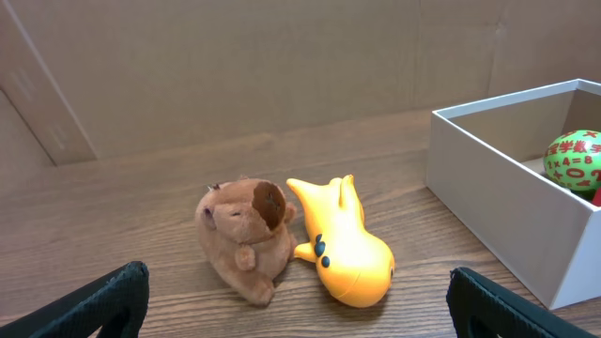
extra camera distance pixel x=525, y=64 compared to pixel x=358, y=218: 29.8 cm
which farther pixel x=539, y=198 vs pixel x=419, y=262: pixel x=419, y=262
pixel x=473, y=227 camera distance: 30.8 cm
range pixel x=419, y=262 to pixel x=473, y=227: 7.1 cm
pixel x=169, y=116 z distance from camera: 59.0 cm
